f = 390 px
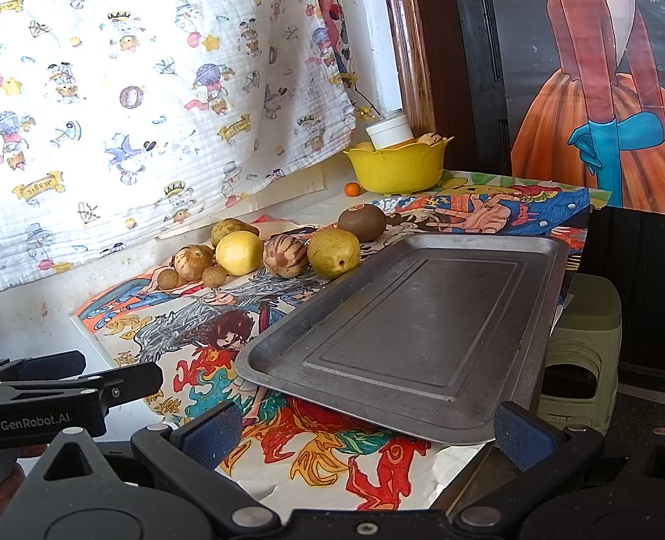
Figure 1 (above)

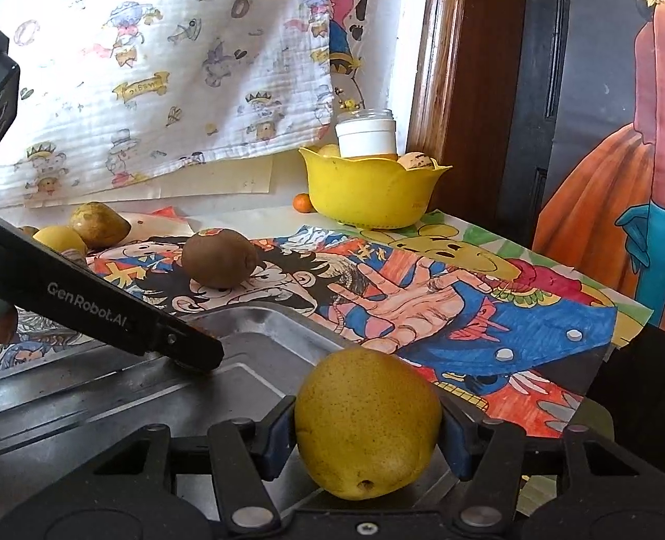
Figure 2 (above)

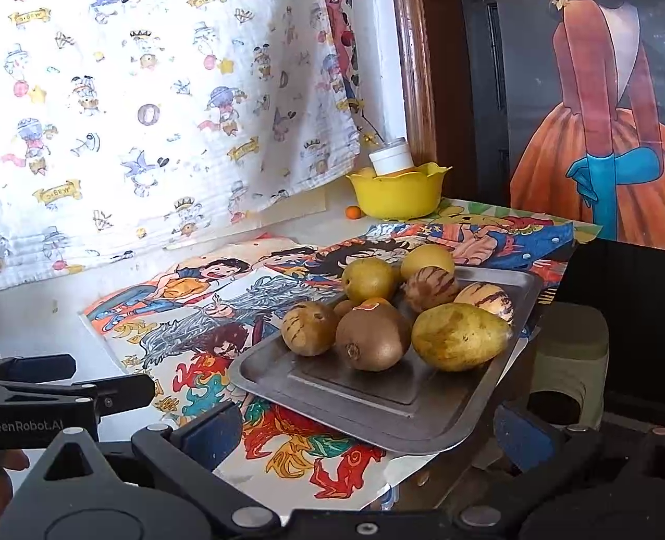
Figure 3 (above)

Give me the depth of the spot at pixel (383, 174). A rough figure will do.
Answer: 0.77 m
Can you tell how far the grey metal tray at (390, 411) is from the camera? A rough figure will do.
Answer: 0.25 m
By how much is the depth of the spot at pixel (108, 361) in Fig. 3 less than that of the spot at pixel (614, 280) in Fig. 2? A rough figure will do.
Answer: 0.21 m
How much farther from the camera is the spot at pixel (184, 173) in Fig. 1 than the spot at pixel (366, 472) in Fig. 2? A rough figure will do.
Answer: 0.42 m
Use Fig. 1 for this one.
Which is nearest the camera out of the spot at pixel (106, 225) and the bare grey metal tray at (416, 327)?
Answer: the bare grey metal tray at (416, 327)
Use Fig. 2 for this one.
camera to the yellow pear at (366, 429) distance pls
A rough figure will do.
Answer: 0.10 m
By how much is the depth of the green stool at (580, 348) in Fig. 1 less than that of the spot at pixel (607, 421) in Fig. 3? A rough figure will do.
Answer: 0.19 m
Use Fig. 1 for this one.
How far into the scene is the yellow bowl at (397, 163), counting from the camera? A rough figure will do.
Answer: 0.69 m
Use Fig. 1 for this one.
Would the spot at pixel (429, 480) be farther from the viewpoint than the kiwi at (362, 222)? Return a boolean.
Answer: false
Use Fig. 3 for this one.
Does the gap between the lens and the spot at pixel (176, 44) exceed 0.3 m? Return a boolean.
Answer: true
